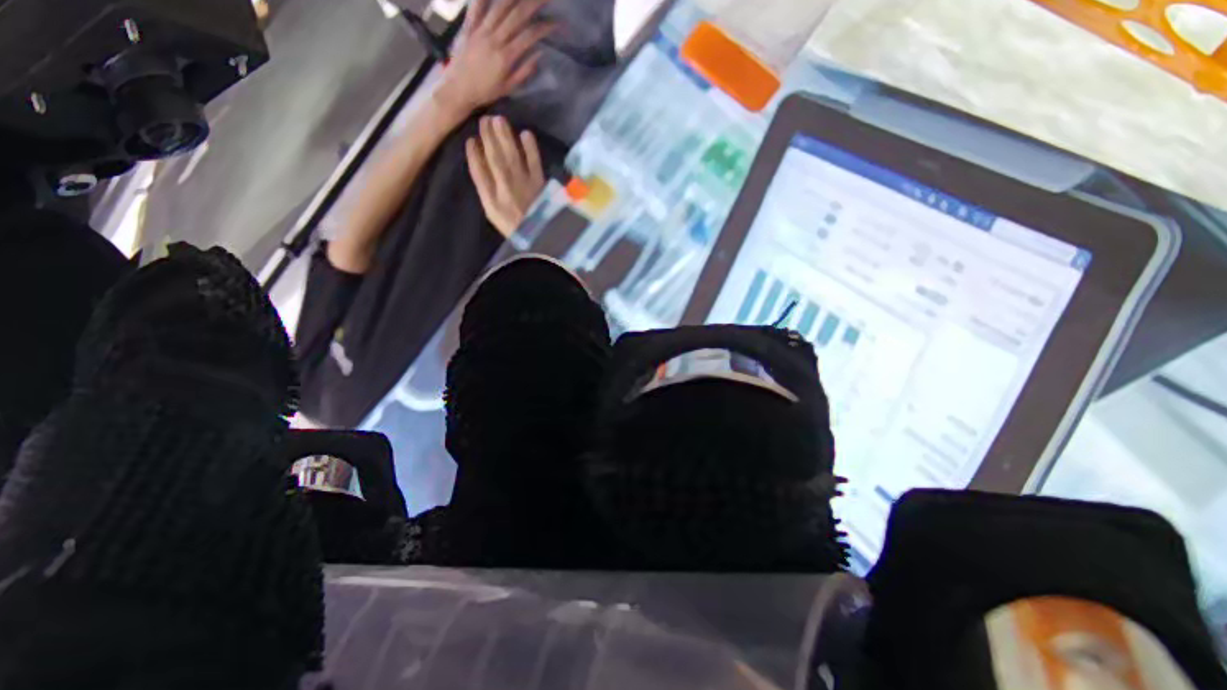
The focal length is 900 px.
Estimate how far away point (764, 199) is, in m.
0.90
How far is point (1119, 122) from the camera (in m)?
0.46
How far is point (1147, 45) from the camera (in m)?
0.25
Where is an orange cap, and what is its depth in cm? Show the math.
Pixel: (718, 58)
Opposite edges: (690, 35), (771, 99)
Size in the image = sqrt((771 - 690)^2 + (99 - 35)^2) = 103 px
Physical size ≈ 3.3 cm
Depth = focal length * physical size / size in the image = 900 * 3.3 / 103 = 28.8 cm
